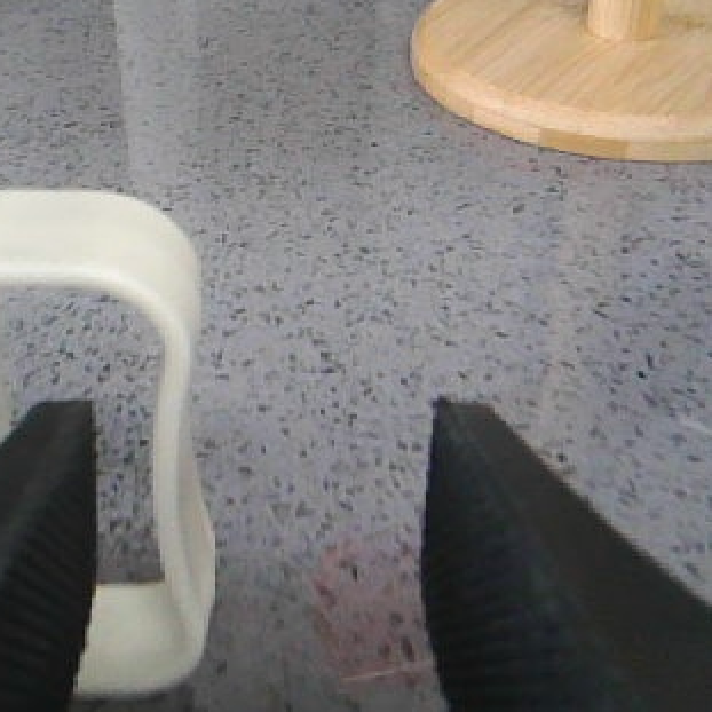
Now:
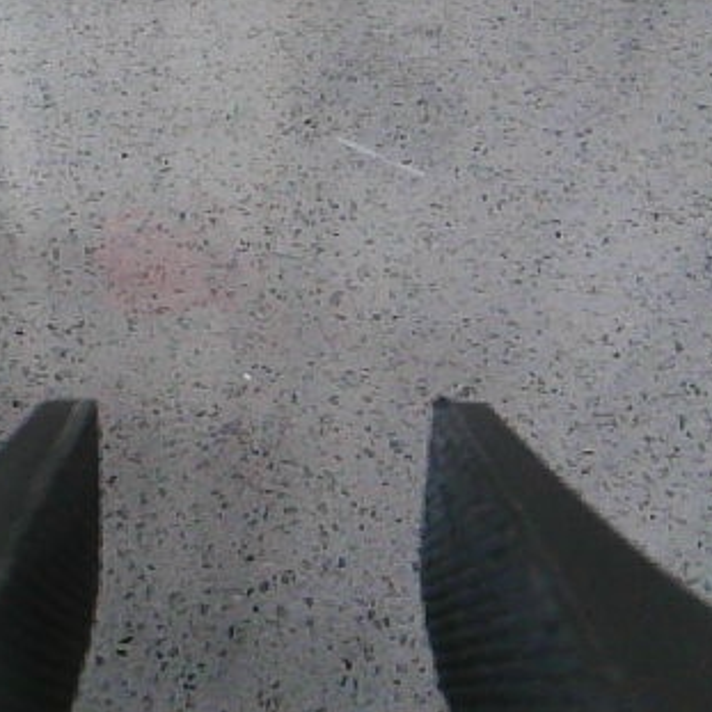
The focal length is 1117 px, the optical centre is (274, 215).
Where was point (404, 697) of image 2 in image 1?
out of view
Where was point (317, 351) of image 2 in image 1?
out of view
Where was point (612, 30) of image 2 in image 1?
out of view
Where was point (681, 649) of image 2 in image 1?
on the gripper
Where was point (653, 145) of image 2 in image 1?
out of view
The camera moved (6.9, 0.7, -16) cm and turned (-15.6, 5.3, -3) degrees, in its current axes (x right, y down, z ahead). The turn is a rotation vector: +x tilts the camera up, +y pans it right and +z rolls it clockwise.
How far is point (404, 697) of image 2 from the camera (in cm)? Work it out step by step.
Match in image 1: out of view, so can't triangulate
Estimated depth ≈ 26.4 cm
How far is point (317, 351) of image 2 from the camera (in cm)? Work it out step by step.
Match in image 1: out of view, so can't triangulate
Estimated depth ≈ 32.9 cm
